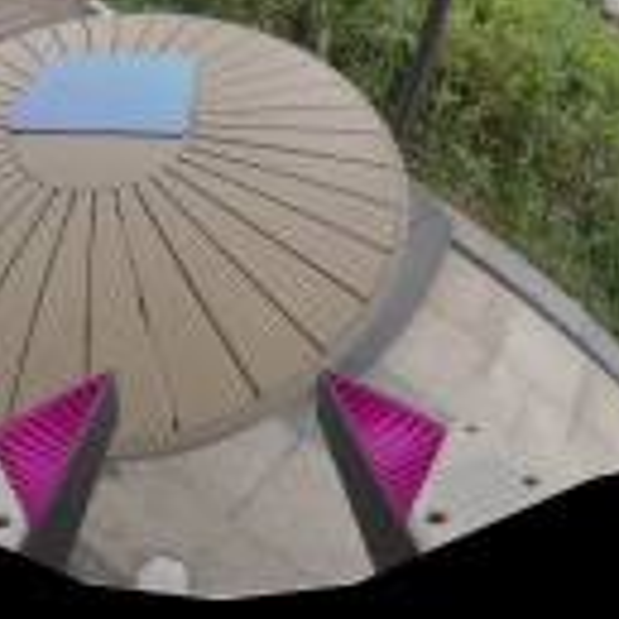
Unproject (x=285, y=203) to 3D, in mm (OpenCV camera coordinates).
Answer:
(-25, -117, 459)

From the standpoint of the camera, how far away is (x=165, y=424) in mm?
321

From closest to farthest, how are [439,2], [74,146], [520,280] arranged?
[74,146] → [439,2] → [520,280]

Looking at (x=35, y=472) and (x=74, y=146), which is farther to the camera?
(x=74, y=146)

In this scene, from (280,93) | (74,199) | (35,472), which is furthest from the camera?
(280,93)

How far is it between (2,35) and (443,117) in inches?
63.59

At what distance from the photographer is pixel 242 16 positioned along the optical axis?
1.747 metres

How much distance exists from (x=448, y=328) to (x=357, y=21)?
1318 mm

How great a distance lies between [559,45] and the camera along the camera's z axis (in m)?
1.187

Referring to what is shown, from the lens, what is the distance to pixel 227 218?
43.1 centimetres

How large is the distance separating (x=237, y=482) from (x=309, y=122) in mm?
906

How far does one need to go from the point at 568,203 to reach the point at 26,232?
181.8cm

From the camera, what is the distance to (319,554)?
101.4cm

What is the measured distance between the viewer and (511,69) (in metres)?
1.290

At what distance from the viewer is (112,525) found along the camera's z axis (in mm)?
902

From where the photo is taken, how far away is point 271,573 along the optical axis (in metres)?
0.960

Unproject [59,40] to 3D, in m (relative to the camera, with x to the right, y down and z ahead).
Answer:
(-0.438, -0.474, 0.542)

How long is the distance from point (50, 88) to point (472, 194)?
1610 mm

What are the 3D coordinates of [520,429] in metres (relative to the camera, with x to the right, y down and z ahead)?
(0.793, 0.477, 1.352)

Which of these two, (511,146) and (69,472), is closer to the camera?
(69,472)

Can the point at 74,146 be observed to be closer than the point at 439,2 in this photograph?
Yes

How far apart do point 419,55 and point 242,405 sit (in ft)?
3.097

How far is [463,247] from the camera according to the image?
1.638m
